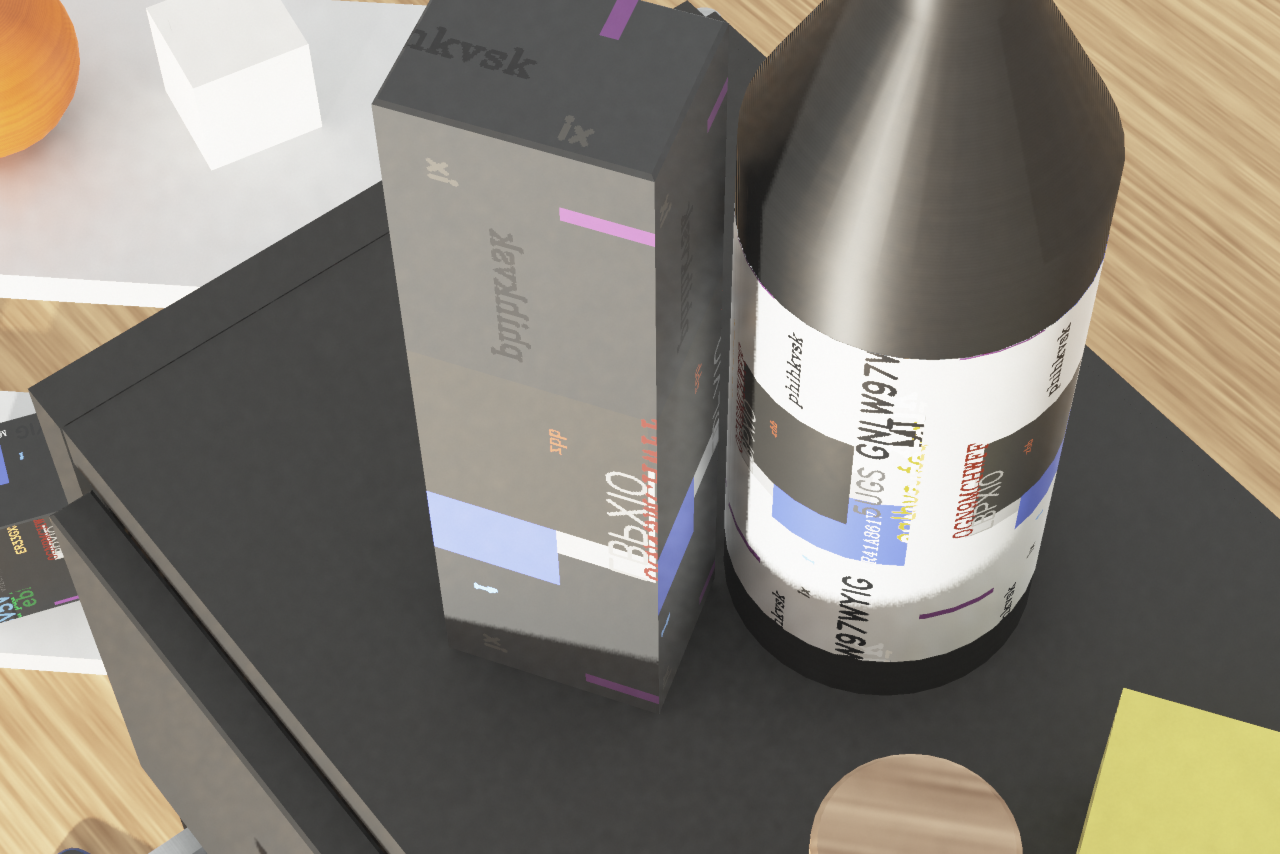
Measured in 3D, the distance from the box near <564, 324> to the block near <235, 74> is 0.570 metres.
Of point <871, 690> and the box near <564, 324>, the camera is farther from point <871, 690>.
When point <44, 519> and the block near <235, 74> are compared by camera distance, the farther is point <44, 519>.
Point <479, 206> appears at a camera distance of 0.434 metres.
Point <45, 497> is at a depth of 1.210 metres.
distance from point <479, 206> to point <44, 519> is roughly 0.816 metres
